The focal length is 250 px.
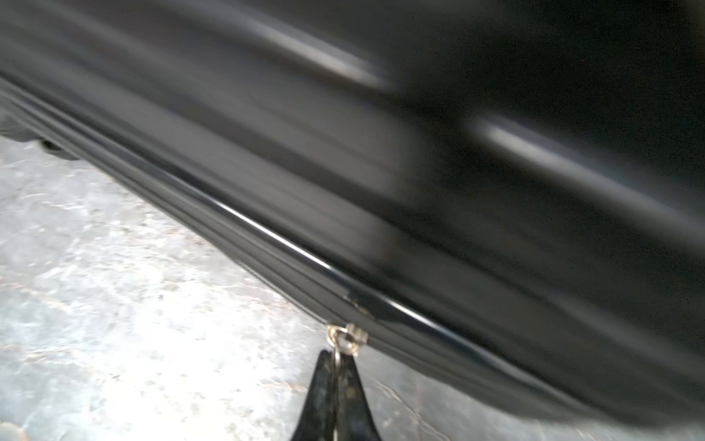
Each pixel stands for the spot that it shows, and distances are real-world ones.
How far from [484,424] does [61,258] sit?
1.068 feet

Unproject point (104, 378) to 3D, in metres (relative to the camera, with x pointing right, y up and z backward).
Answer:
(-0.153, -0.095, -0.159)

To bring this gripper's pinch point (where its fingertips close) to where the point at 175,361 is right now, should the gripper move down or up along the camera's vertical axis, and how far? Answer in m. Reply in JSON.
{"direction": "down", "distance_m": 0.038}

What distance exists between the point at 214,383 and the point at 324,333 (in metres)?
0.076

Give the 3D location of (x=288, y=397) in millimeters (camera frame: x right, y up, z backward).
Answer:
(-35, -108, -162)

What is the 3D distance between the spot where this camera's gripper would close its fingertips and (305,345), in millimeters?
90

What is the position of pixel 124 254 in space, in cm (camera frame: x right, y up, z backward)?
(-16.8, -2.5, -19.1)

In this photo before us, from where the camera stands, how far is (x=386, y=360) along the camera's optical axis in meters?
0.177

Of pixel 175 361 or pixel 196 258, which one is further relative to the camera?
pixel 196 258

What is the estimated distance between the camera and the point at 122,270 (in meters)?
0.186

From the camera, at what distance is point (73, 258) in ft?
0.613

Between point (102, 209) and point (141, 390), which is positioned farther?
point (102, 209)

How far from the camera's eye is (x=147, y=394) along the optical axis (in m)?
0.158

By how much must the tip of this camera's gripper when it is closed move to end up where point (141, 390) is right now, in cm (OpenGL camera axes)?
(-12.9, -5.1, -6.3)

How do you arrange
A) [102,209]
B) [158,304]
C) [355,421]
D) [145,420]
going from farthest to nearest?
[102,209], [158,304], [145,420], [355,421]

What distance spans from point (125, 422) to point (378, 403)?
0.520 feet

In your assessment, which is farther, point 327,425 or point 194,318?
point 194,318

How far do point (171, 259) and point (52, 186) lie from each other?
12.6 cm

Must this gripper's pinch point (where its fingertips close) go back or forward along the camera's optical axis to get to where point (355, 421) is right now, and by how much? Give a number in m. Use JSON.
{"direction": "back", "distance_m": 0.035}

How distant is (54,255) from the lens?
7.35 inches

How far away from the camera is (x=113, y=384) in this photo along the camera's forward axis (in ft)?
0.519

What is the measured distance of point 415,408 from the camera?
0.166 meters

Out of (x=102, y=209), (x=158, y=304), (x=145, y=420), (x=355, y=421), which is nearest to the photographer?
(x=355, y=421)

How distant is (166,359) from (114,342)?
0.039 meters

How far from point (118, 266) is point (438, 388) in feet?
0.823

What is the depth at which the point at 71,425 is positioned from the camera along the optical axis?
0.149m

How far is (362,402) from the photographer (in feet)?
0.219
